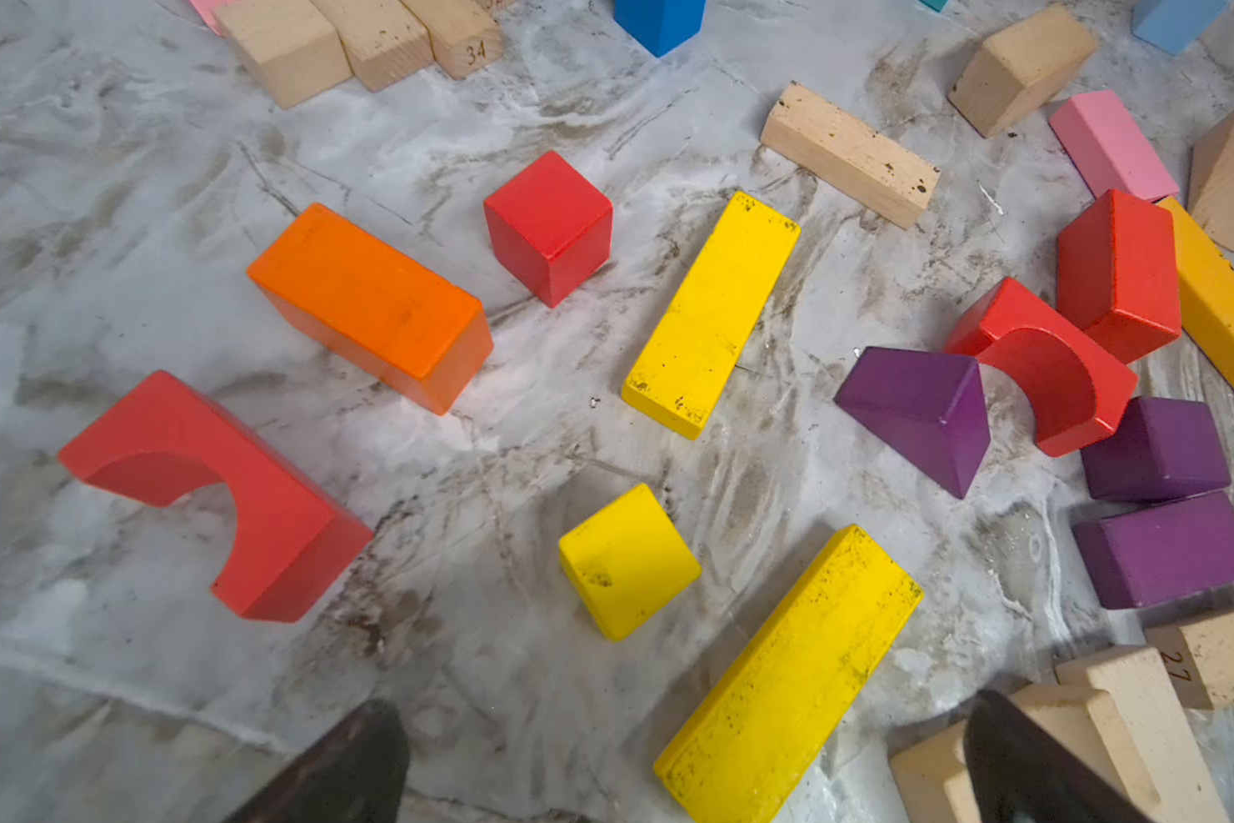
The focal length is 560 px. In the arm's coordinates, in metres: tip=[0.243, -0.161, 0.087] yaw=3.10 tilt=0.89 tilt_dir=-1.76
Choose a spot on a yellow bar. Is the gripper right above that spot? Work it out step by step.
Yellow bar: at (731, 767)
Spot straight below the gripper: (639, 698)
Error right in the picture ≈ 0.023 m
Error up in the picture ≈ -0.015 m
Picture right, in the arm's axes = (cos(yaw), sin(yaw)) = (cos(3.10), sin(3.10)) = (-0.999, 0.042)
Picture up, in the arm's axes = (-sin(yaw), cos(yaw)) = (-0.042, -0.999)
Move = error right × picture right + error up × picture up = 0.023 × (-0.999, 0.042) + (-0.015) × (-0.042, -0.999) = (-0.022, 0.016) m
Goal = tip + move = (0.243, -0.161) + (-0.022, 0.016) = (0.221, -0.145) m
Length of the move = √((-0.022)² + 0.016²) = 0.027 m
Lined up (within 0.02 m)? 0.027 ≥ 0.02, so no
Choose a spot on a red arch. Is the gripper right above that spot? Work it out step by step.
Red arch: at (170, 444)
Spot straight below the gripper: (639, 698)
Error right in the picture ≈ -0.117 m
Error up in the picture ≈ 0.053 m
Picture right, in the arm's axes = (cos(yaw), sin(yaw)) = (cos(3.10), sin(3.10)) = (-0.999, 0.042)
Picture up, in the arm's axes = (-sin(yaw), cos(yaw)) = (-0.042, -0.999)
Move = error right × picture right + error up × picture up = -0.117 × (-0.999, 0.042) + 0.053 × (-0.042, -0.999) = (0.115, -0.058) m
Goal = tip + move = (0.243, -0.161) + (0.115, -0.058) = (0.358, -0.219) m
Length of the move = √(0.115² + (-0.058)²) = 0.129 m
Lined up (within 0.02 m)? 0.129 ≥ 0.02, so no
